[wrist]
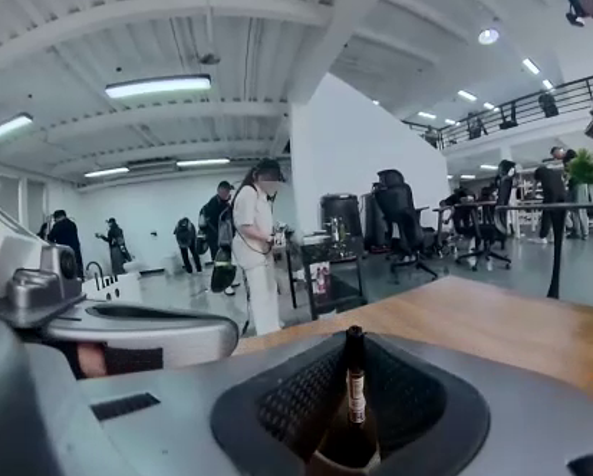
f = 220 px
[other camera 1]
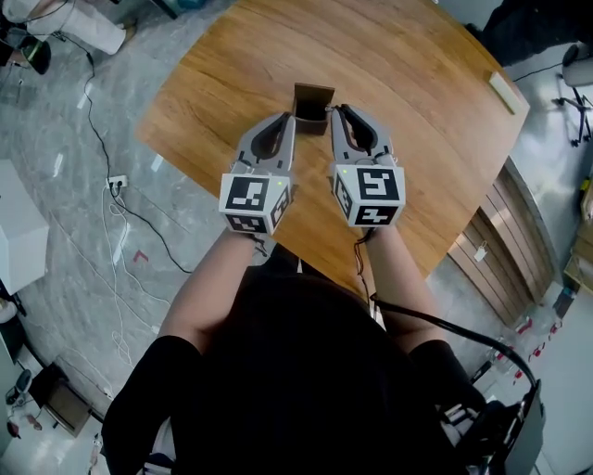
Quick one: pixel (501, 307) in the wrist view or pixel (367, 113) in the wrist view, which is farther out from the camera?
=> Pixel (367, 113) in the wrist view
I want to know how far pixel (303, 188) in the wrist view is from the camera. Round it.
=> 295 centimeters
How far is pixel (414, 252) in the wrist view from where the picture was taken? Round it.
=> 180 centimeters
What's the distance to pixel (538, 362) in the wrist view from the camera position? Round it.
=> 20 centimeters
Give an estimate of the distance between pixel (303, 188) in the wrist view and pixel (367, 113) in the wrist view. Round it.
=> 217 centimeters
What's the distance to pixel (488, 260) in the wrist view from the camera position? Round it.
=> 185 centimeters
